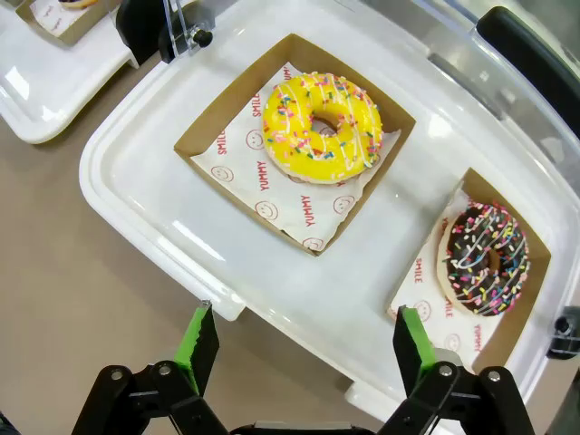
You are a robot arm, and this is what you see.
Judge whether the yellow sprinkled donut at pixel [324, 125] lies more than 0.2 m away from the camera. Yes
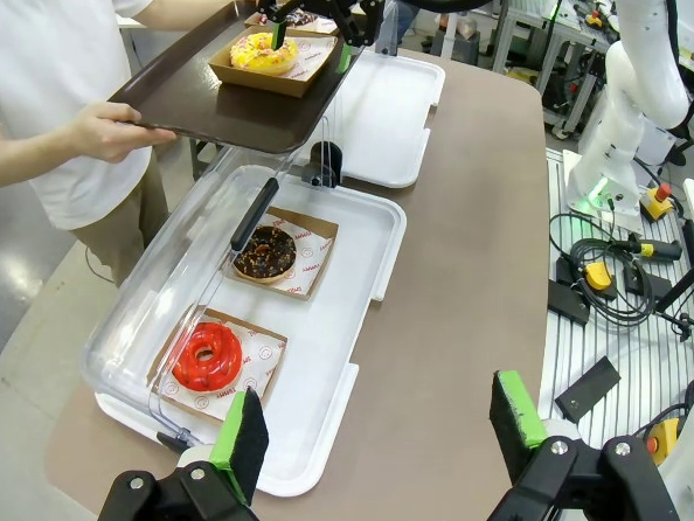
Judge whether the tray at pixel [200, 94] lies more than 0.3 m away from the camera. Yes
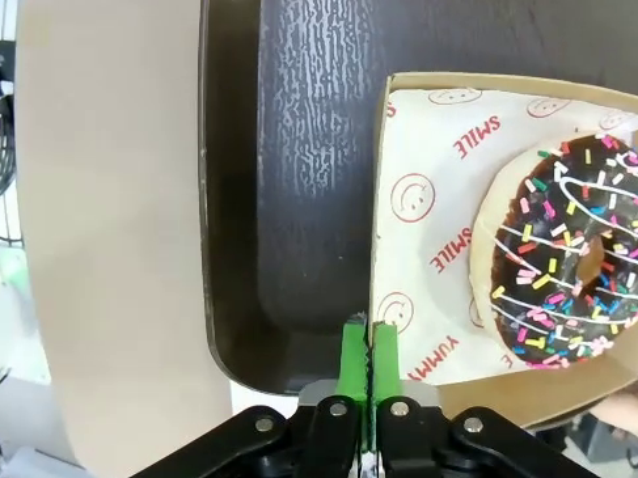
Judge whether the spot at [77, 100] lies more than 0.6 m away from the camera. No
